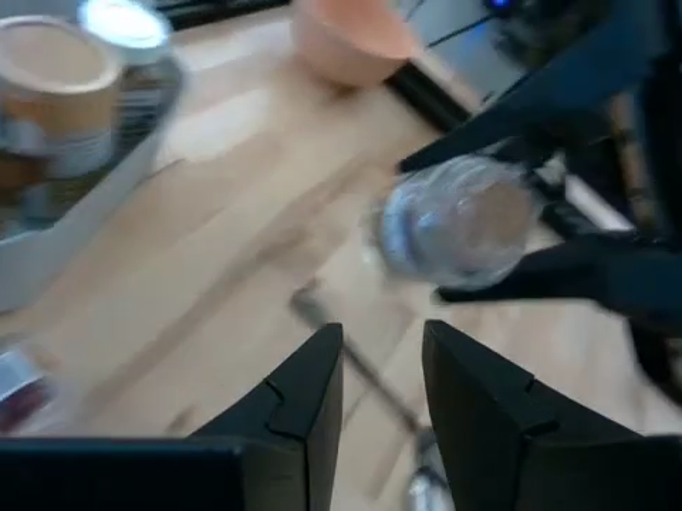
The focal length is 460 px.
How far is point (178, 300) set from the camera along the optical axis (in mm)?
307

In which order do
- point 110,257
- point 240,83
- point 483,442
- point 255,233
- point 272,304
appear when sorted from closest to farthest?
1. point 483,442
2. point 110,257
3. point 272,304
4. point 255,233
5. point 240,83

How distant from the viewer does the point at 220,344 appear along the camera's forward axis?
30.4 cm

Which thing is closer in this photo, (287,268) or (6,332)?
(6,332)

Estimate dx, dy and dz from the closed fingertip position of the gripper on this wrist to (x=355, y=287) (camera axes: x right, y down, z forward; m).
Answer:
(0.002, 0.007, 0.279)

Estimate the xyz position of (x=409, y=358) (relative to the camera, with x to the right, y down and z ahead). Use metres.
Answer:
(0.056, 0.083, 0.372)

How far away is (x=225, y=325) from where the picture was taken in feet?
1.028

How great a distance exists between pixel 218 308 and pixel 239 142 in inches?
6.79

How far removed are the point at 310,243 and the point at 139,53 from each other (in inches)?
7.40

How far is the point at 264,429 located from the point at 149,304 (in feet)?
0.864

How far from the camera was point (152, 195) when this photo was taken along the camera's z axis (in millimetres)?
343

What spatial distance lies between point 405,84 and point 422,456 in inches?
17.90

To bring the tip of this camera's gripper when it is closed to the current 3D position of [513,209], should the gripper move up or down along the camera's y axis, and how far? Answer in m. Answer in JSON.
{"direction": "up", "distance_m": 0.034}

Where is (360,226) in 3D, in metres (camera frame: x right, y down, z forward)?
(0.018, -0.027, 0.432)

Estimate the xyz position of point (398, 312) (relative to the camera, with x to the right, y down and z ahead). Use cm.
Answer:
(4.9, 4.9, 39.4)

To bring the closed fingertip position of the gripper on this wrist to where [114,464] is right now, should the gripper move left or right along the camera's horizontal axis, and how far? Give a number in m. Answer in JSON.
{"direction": "left", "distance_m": 0.028}

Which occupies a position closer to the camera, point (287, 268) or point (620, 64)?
point (620, 64)

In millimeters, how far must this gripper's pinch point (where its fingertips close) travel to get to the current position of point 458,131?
77

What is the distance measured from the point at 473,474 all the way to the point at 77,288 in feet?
0.905

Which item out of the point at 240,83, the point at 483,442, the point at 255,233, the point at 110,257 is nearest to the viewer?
the point at 483,442

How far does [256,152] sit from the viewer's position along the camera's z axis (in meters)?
0.423

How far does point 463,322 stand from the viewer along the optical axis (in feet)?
1.396

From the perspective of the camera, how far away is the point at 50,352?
0.254 m

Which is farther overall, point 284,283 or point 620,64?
point 284,283

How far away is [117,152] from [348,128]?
28.1 centimetres

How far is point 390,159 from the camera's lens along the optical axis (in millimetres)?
515

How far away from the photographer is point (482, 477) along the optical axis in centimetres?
7.2
